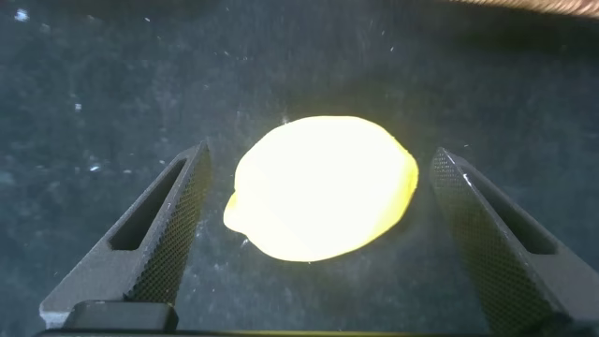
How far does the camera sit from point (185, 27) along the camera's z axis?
162 millimetres

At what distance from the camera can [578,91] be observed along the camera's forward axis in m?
0.153

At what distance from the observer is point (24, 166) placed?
183mm

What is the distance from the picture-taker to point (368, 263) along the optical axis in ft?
0.580

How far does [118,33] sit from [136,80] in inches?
1.05

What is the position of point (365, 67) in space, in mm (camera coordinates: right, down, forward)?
(35, -54, 158)

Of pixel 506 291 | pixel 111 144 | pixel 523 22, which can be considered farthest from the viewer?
pixel 111 144

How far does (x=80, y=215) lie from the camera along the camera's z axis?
186 mm

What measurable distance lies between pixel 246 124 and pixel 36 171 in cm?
13.4

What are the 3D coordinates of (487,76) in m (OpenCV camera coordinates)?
(0.097, -0.049, 0.155)

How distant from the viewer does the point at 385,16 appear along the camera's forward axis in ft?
0.503

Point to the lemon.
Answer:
[321, 186]

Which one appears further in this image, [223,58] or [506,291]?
[223,58]

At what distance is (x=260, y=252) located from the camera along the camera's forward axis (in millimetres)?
181

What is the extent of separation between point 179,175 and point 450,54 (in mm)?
143

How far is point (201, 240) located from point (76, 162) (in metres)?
0.088

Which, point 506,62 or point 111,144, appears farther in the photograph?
point 111,144

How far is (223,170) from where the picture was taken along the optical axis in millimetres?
174
